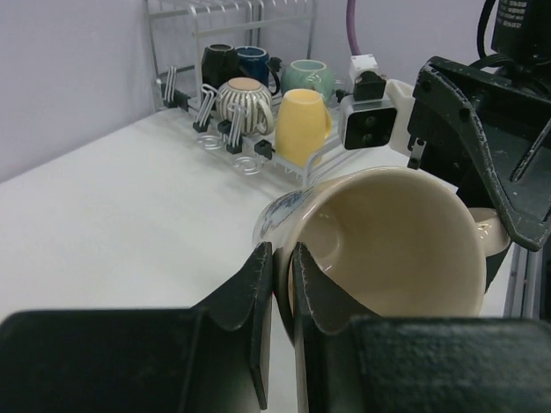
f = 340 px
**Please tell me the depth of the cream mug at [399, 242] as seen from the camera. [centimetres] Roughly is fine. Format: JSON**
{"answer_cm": 18}

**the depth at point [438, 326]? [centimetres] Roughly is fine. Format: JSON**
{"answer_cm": 3}

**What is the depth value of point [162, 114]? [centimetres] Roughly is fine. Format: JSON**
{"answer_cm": 73}

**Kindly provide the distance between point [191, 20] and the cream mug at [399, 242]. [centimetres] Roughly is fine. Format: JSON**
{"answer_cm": 54}

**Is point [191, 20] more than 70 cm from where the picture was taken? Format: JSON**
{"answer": false}

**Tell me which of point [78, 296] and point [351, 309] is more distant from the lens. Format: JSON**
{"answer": "point [78, 296]"}

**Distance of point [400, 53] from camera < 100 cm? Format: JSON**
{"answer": true}

